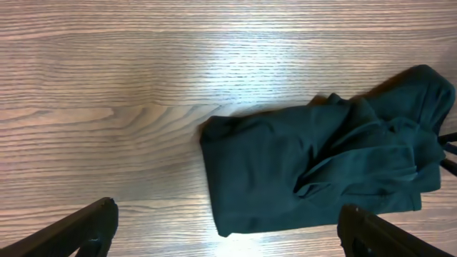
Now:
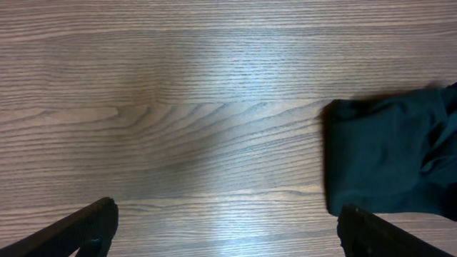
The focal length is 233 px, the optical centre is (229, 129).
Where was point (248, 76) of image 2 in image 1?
[244, 78]
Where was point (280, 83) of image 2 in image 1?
[275, 86]
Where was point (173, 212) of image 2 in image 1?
[168, 213]
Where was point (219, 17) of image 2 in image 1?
[216, 19]
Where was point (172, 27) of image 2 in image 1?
[169, 28]
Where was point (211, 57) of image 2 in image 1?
[208, 59]
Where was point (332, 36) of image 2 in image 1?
[327, 40]
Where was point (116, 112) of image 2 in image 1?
[111, 112]
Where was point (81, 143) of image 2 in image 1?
[75, 144]
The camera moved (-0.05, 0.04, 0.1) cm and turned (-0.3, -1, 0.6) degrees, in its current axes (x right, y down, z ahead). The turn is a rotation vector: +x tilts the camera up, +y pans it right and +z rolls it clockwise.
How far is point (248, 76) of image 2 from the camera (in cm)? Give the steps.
Match in image 1: (244, 78)
Lens distortion: small
With the camera's turn undone = (244, 78) rotated by (0.3, 1, -0.6) degrees = (248, 76)
Parallax in x = 248 - 248 = 0 px, too small to triangulate
Estimated depth: about 29.5 cm
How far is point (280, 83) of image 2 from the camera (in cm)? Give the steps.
Match in image 1: (275, 86)
Lens distortion: small
With the camera's turn undone = (275, 86) rotated by (0.3, 1, -0.6) degrees = (279, 84)
Parallax in x = 279 - 280 = -1 px, too small to triangulate
Estimated depth: about 30.0 cm
